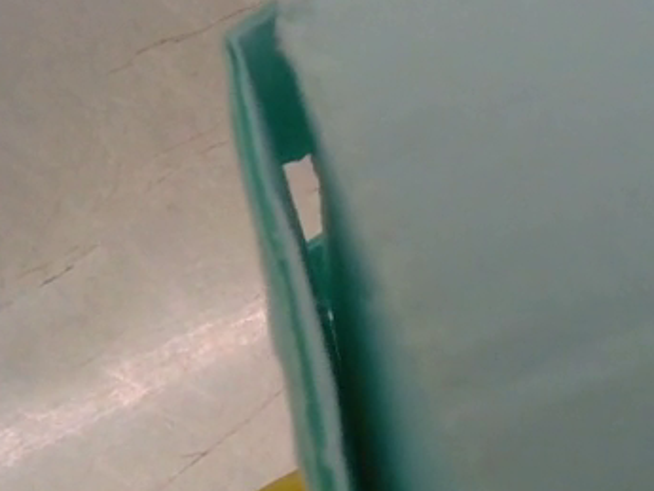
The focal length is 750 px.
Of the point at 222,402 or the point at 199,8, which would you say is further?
the point at 222,402

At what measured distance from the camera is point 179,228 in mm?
215

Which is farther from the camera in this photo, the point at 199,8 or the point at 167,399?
the point at 167,399

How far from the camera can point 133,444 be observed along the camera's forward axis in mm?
229

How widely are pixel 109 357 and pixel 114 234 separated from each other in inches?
1.43

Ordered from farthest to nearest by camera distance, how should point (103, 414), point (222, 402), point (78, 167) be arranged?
point (222, 402)
point (103, 414)
point (78, 167)

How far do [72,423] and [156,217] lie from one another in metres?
0.063

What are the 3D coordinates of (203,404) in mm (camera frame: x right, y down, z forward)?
(-38, 50, 239)

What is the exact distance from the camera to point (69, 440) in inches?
8.53

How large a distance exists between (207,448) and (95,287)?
70 mm

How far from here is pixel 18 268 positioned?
0.636 feet

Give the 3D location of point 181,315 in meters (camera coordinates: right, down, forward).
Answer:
(-0.043, 0.021, 0.225)

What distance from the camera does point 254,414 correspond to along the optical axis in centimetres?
25.2

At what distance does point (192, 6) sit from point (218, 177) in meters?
0.048

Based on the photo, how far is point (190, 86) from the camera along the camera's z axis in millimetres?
204

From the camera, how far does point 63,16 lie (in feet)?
0.594

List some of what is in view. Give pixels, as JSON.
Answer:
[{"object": "thin teal wall", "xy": [313, 395]}]

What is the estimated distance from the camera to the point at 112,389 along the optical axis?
0.720 ft
